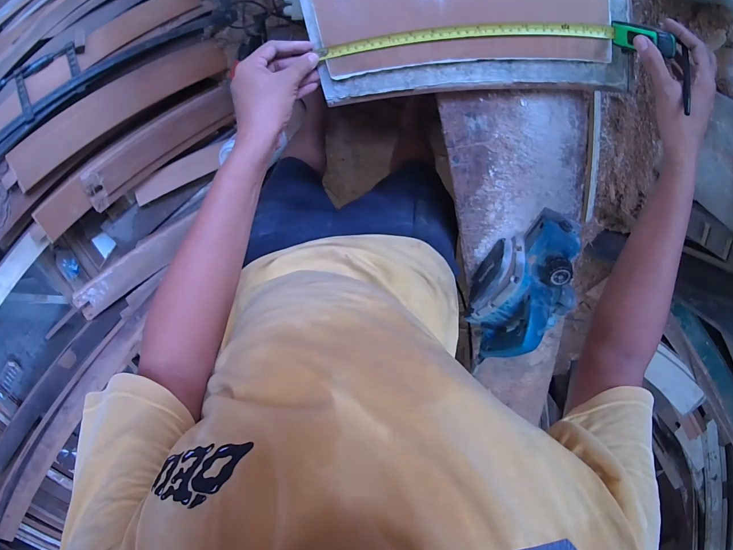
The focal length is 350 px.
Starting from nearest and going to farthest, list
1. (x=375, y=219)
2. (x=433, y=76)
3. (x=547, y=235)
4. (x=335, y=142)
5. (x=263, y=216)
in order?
(x=433, y=76)
(x=547, y=235)
(x=375, y=219)
(x=263, y=216)
(x=335, y=142)

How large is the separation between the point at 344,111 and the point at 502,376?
0.994 meters

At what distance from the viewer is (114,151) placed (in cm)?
84.1

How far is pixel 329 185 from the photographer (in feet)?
4.435

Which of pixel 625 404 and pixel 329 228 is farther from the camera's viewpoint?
pixel 329 228

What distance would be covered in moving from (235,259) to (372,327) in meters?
0.158

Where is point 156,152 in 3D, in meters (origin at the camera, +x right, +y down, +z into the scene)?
(-0.694, -0.394, 0.957)

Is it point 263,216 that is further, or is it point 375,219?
point 263,216

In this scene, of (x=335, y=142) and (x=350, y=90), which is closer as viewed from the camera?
(x=350, y=90)

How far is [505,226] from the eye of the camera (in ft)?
1.695

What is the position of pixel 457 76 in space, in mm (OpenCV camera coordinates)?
(106, -236, 363)

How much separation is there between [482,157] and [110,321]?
4.482 ft

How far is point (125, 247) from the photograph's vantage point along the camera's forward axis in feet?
3.515

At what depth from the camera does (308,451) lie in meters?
0.192

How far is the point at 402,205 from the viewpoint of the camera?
0.583 meters

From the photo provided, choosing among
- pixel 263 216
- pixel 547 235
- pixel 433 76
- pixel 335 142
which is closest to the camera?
pixel 433 76

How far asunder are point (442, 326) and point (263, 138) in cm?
32.9

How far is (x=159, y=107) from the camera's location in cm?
91.8

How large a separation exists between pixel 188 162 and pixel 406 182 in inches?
33.37

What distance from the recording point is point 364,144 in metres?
1.220

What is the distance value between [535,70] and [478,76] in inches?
2.81

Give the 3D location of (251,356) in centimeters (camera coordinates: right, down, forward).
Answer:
(-10.1, 7.1, 29.2)

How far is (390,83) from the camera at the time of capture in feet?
1.263
